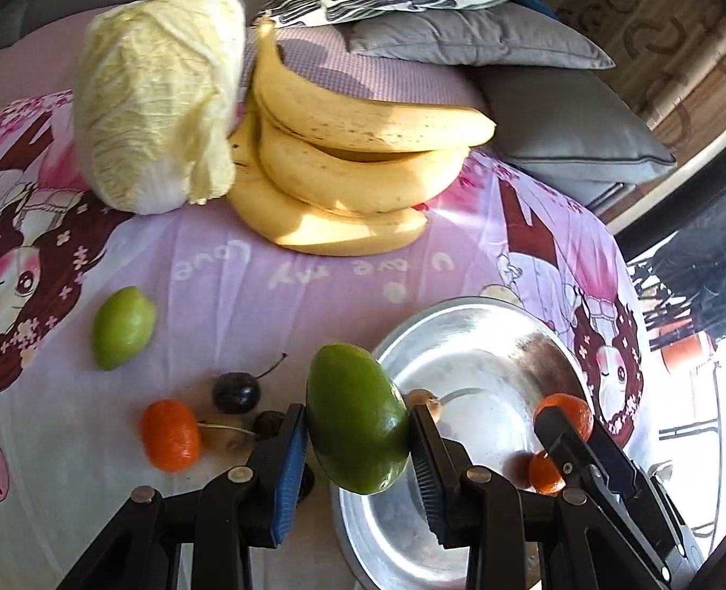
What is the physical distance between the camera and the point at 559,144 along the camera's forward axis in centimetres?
37.0

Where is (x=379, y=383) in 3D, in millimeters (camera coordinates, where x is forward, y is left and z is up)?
(108, -6, -30)

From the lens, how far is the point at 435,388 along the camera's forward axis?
0.223m

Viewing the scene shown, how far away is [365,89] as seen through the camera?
0.373 m

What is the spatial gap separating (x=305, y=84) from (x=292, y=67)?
0.265m

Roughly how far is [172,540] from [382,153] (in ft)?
0.790

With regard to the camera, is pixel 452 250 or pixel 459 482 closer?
pixel 459 482

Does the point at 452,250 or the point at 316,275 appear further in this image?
the point at 452,250

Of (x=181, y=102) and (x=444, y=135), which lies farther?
(x=444, y=135)

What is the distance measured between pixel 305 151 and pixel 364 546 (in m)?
0.243

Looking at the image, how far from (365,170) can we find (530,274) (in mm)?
205

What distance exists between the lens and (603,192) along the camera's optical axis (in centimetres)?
43.3

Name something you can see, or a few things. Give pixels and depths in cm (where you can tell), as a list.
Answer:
- napa cabbage [159, 101]: 11.4 cm
- green lime-like fruit [122, 327]: 15.1 cm
- tangerine [169, 435]: 13.5 cm
- steel bowl [464, 347]: 23.9 cm
- green oval fruit [357, 417]: 10.0 cm
- small brown fruit [423, 398]

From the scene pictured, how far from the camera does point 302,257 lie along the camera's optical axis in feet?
0.779

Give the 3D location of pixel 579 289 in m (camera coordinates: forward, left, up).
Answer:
(0.328, -0.257, 0.014)

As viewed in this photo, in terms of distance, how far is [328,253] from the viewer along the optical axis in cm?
24.1

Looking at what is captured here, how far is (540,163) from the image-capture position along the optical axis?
39.0cm

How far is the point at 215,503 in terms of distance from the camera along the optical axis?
5.9cm
